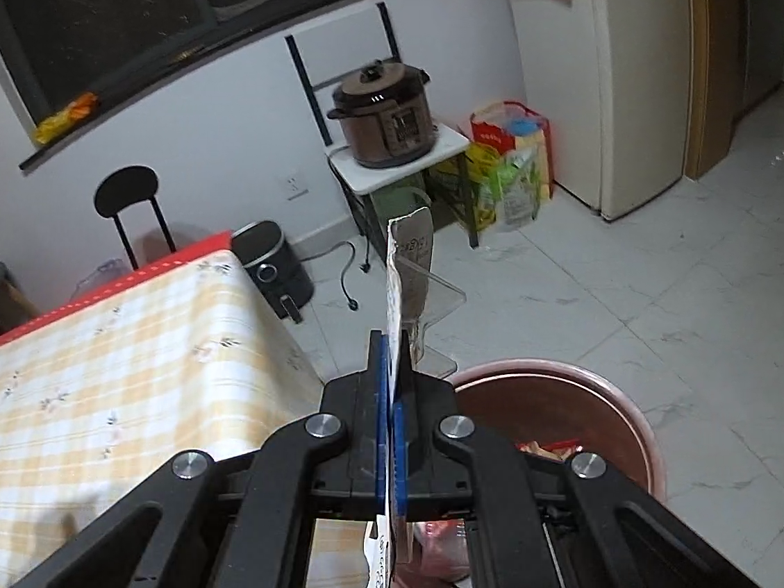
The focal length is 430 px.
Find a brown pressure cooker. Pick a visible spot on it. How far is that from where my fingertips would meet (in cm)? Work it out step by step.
Where the fingertips would meet: at (387, 349), depth ≈ 12.9 cm
Brown pressure cooker: at (383, 114), depth ≈ 113.5 cm
Forward = object depth − fingertip depth = 113.5 − 12.9 = 100.6 cm
Right of the fingertips ≈ -0.2 cm
Down from the fingertips ≈ -35.5 cm
Total distance = √(forward² + right² + down²) = √(100.6² + (-0.2)² + (-35.5)²) = 106.7 cm
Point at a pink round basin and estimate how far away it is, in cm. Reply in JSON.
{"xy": [581, 409], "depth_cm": 35.4}
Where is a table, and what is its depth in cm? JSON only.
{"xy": [109, 382], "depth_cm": 45.9}
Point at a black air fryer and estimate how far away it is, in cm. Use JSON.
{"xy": [272, 267], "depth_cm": 140.6}
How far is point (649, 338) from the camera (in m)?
1.035
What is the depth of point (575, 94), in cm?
126.9
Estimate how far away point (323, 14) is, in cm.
130.0
